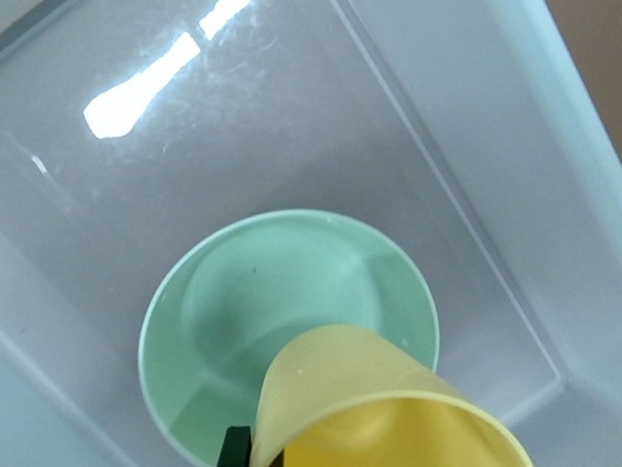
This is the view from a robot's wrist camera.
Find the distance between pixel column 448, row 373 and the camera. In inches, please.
10.8 in
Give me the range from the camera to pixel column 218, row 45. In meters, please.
0.221 m
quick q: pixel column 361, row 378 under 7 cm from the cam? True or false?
False
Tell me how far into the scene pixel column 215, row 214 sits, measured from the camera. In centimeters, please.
23.6 cm
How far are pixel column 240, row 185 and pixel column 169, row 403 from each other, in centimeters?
10.3 cm
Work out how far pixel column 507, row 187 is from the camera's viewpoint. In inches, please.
10.1 in
